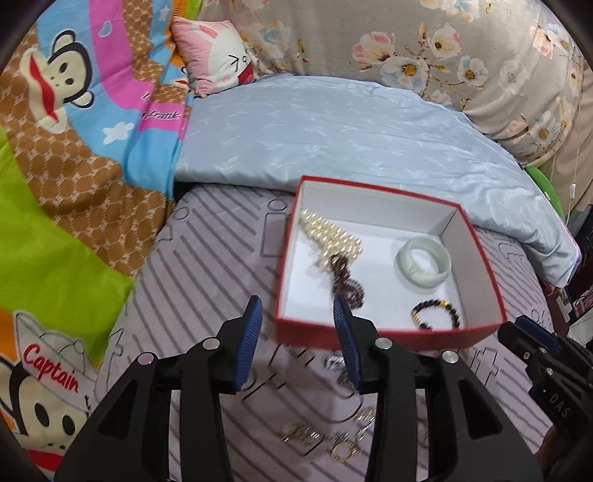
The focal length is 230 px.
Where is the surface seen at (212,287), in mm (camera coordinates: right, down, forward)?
(-91, 50, 231)

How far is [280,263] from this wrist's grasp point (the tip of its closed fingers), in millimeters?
130

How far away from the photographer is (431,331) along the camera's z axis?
0.144m

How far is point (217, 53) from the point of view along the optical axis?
1.812 feet

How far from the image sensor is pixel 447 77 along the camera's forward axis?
2.168ft

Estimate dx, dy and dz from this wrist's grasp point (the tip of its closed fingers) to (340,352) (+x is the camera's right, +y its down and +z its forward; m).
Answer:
(0.041, 0.071, 0.064)

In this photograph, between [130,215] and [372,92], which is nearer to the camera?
[130,215]

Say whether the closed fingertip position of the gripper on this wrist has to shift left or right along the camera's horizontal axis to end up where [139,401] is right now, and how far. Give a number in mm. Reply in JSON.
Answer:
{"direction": "left", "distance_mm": 47}

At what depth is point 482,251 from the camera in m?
0.206

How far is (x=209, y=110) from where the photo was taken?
0.509m

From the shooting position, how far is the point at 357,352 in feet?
0.245

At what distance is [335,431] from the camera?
0.473ft

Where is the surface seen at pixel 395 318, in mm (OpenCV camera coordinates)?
(106, 83, 218)

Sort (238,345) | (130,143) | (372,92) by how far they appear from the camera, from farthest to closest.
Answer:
(372,92)
(130,143)
(238,345)

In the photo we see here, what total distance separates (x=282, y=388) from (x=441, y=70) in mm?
1201

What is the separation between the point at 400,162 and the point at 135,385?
45.6 centimetres

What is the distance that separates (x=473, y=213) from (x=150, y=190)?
547 mm

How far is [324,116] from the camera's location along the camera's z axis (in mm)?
501

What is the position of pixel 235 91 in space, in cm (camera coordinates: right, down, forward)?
(-21.5, -52.3, 65.3)

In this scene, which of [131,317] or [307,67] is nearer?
[131,317]

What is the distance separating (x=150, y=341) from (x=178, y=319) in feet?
0.131

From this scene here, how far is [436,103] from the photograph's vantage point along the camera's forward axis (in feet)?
2.590

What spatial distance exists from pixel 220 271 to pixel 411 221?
0.261 metres

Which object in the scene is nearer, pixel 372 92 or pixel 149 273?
pixel 149 273

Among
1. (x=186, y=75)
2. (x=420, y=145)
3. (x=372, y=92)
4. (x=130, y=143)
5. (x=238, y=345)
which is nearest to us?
(x=238, y=345)

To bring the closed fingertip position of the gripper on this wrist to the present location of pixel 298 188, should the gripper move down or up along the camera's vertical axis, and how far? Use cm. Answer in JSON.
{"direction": "up", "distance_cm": 9.4}

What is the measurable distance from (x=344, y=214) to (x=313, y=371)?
0.202m
